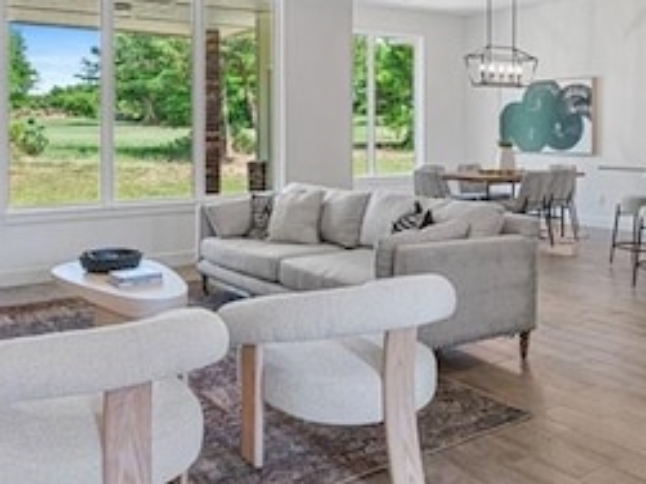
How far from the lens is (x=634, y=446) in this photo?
3.34 m

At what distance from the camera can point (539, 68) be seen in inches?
403

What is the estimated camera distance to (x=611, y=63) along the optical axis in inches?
370

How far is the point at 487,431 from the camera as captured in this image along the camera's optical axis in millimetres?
3443

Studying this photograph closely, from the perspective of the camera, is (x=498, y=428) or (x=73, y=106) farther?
(x=73, y=106)

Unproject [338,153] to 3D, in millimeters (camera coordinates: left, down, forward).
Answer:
(-152, -951, 7958)

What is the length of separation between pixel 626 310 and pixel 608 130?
4.63 m

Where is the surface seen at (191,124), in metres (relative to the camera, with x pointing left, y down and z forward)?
(1.23, -1.11, 7.03)

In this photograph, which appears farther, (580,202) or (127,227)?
(580,202)

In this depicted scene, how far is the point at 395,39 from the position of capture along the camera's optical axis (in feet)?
35.3

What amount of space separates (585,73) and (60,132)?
663cm

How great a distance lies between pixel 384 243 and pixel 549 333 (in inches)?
64.8

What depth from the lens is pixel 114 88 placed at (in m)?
6.46

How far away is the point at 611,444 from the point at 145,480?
2016 millimetres

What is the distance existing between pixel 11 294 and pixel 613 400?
4.22 meters

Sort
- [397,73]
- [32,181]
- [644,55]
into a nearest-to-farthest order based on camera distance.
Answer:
[32,181], [644,55], [397,73]

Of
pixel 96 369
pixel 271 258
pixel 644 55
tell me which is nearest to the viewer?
pixel 96 369

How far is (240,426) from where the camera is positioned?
3341 mm

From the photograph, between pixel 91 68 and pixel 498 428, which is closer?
pixel 498 428

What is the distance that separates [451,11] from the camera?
1094 cm

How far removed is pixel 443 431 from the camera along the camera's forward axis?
3422 millimetres

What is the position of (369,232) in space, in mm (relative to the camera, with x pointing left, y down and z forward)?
(-300, -83, 5158)

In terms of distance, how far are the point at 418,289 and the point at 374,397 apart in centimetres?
41
